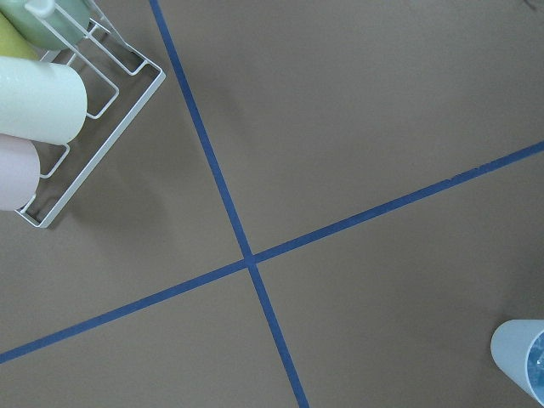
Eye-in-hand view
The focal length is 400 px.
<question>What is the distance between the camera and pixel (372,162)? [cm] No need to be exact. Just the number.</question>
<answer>44</answer>
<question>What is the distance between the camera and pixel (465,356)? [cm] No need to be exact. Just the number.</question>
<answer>40</answer>
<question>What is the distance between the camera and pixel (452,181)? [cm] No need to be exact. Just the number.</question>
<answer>43</answer>
